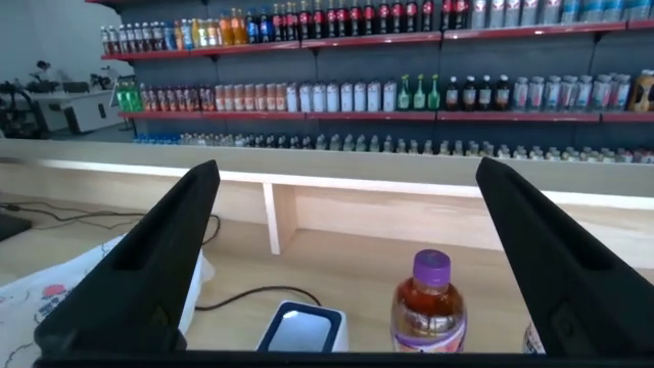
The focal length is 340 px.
Next, the distance between pixel column 318, row 124 and pixel column 413, row 56. (in centimetres) Just the number.
=> 71
How much farther into the scene does pixel column 272, row 116 lie than pixel column 390, row 29 in centimetres? Just the number.
=> 32
How far back from the lens is pixel column 380, row 116 in centimetres? Just the number.
=> 194
What is the true 3D distance from pixel column 390, row 29 to pixel column 272, row 116 in centimetres? Just the number.
=> 87
Now find how far pixel column 380, row 116 is from pixel column 289, row 26. (in centimetres) Just the number.
=> 75
From where the camera sits, does pixel column 229, row 106 lie nearer than pixel column 289, row 26? Write 1 for yes and 0 for no.
=> 0
What is the distance between the camera and pixel column 318, row 124 in centimetres? Just the number.
=> 219
How far back from the lens is pixel column 413, row 56 in centimetres? Just the number.
=> 197
